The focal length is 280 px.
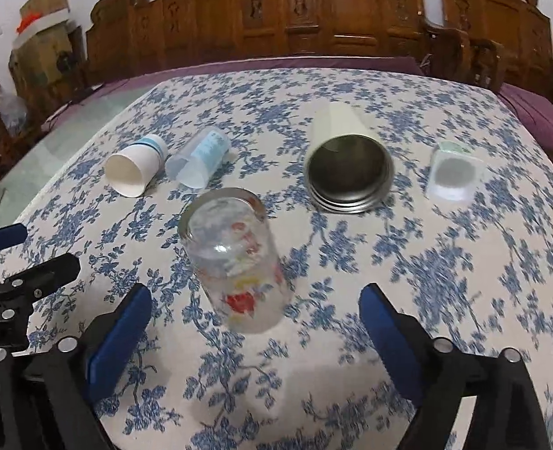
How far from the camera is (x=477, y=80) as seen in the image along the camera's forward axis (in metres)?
0.591

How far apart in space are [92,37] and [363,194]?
6.936 ft

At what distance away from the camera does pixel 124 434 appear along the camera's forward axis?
0.151 m

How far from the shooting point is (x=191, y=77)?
0.709 metres

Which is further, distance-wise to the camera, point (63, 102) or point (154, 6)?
point (63, 102)

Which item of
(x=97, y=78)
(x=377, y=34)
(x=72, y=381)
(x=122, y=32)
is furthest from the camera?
(x=97, y=78)

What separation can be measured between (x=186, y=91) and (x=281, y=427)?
0.711 metres

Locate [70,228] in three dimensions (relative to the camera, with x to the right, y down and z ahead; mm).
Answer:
(-299, 8, 323)

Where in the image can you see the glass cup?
(235, 260)

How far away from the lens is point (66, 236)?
0.312m

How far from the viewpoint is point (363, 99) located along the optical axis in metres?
0.482

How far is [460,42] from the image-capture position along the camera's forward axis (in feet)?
1.718

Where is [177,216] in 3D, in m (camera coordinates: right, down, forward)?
(-0.115, -0.009, 0.311)

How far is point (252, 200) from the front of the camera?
16.6cm

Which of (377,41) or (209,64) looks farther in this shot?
(209,64)

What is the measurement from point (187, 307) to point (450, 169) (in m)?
0.306

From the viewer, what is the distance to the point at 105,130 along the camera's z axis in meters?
0.544

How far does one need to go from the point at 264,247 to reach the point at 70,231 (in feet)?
1.071
